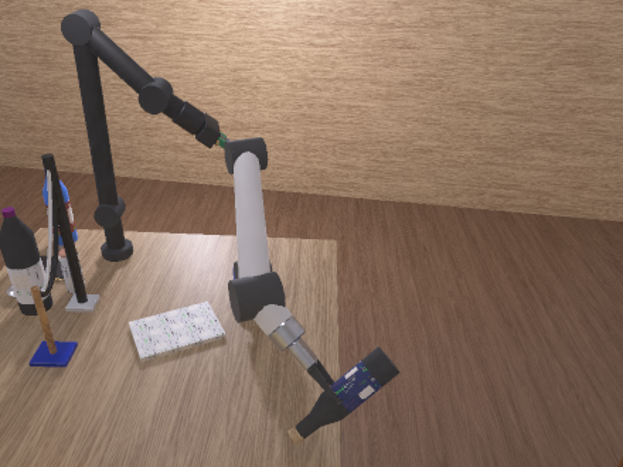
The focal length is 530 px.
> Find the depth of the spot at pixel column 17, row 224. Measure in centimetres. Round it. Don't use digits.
One hundred thirty-two centimetres
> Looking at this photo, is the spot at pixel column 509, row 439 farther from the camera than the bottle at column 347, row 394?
Yep
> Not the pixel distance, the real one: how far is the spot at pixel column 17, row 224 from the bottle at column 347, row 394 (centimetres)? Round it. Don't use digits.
Ninety-five centimetres
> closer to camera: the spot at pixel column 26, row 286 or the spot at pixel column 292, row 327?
The spot at pixel column 292, row 327
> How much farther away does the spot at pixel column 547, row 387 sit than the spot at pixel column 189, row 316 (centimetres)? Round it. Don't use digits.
One hundred seven centimetres
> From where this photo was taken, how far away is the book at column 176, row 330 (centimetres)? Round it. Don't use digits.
One hundred thirty-eight centimetres
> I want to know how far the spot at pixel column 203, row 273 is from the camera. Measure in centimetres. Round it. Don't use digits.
One hundred sixty-four centimetres
